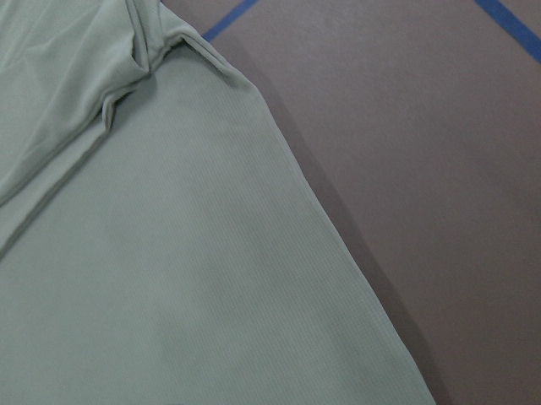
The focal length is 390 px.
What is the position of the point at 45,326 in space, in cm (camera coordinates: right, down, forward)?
(-18.8, 10.5, 32.4)

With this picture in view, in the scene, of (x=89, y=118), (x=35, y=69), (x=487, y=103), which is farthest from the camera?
(x=35, y=69)

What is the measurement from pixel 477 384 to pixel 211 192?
203 millimetres

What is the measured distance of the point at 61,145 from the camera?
0.35 m

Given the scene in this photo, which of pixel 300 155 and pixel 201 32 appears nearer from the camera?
pixel 300 155

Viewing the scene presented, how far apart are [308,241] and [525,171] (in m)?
0.13

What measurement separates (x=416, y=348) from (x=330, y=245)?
7.6 centimetres

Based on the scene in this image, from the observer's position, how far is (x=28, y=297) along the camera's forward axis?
1.109 feet

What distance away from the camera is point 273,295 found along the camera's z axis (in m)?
0.26

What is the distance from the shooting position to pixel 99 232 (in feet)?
1.06

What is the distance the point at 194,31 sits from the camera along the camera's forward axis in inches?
12.27

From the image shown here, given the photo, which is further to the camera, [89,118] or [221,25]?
[89,118]

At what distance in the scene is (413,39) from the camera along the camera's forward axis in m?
0.26

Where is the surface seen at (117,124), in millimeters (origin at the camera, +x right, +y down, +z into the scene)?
(-133, -66, 337)

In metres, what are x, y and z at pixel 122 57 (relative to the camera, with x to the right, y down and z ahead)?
(-0.122, -0.118, 0.322)

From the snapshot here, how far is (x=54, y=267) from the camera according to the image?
0.33m

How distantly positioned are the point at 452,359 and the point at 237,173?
178 mm

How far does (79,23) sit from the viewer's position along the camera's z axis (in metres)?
0.38

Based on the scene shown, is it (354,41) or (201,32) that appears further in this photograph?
(201,32)

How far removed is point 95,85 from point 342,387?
0.31m

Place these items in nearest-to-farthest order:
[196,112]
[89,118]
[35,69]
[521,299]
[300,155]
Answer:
[521,299]
[300,155]
[196,112]
[89,118]
[35,69]

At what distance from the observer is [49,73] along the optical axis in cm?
38.2

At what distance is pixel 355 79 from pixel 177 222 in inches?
6.47
